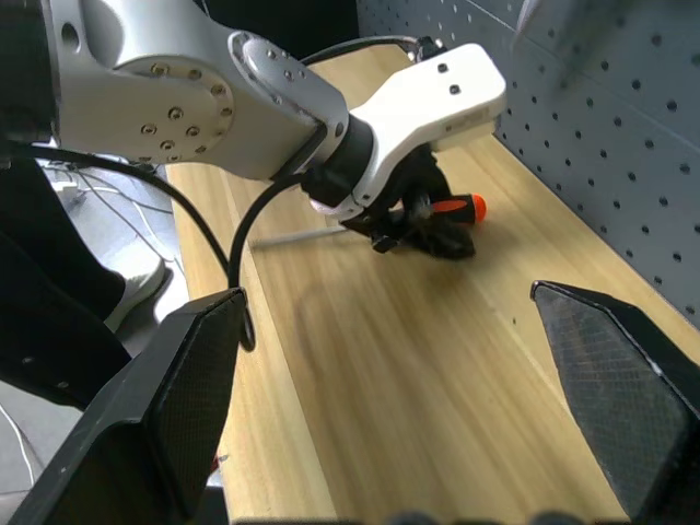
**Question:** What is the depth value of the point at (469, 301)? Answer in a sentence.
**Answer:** As far as I can tell, the point at (469, 301) is 30.6 cm from the camera.

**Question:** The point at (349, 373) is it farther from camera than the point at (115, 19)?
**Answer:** Yep.

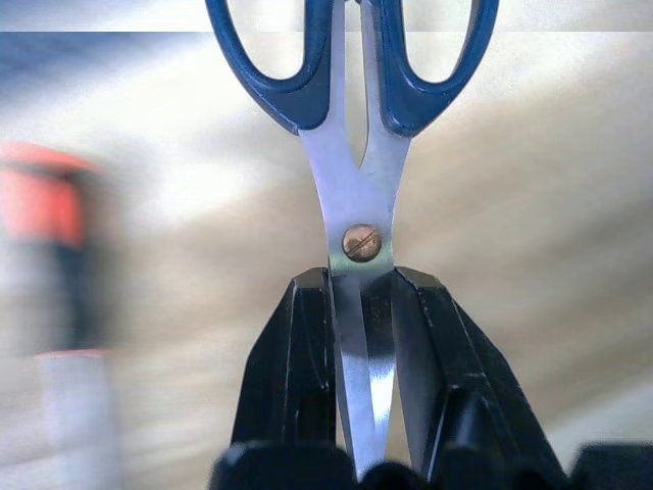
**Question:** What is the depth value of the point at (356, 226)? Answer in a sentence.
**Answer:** As far as I can tell, the point at (356, 226) is 9.4 cm from the camera.

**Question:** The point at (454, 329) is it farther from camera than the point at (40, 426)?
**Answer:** Nope.

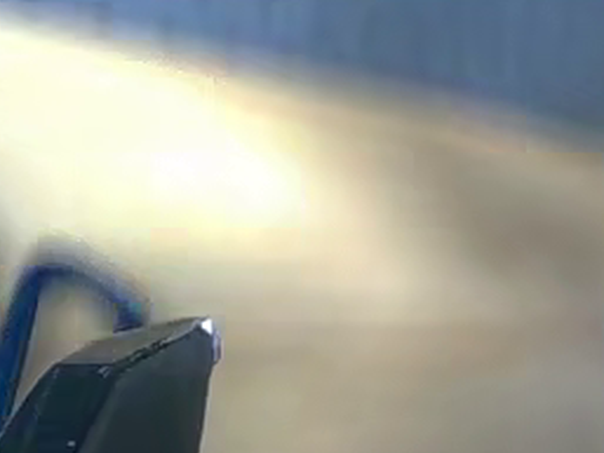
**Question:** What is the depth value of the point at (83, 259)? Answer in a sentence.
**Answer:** As far as I can tell, the point at (83, 259) is 27.1 cm from the camera.

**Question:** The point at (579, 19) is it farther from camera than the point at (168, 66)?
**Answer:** Yep.

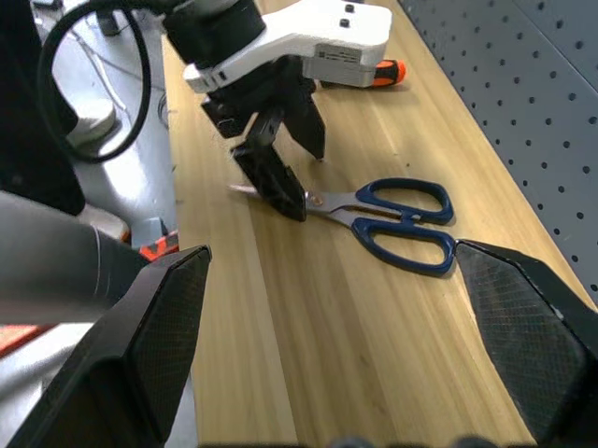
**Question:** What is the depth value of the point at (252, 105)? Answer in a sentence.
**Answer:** As far as I can tell, the point at (252, 105) is 23.5 cm from the camera.

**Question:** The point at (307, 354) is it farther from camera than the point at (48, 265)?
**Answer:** Nope.

